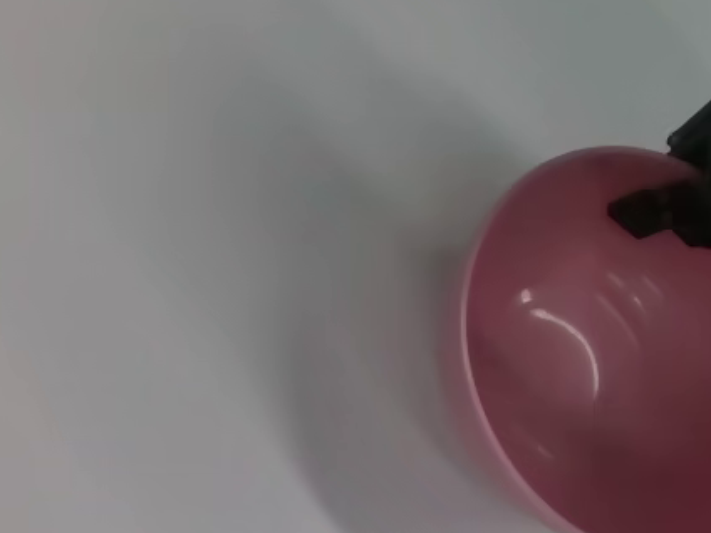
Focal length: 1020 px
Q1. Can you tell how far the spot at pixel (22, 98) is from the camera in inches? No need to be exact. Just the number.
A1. 17

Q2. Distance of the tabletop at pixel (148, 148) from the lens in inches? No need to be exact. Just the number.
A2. 17

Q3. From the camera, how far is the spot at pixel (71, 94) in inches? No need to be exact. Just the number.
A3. 17

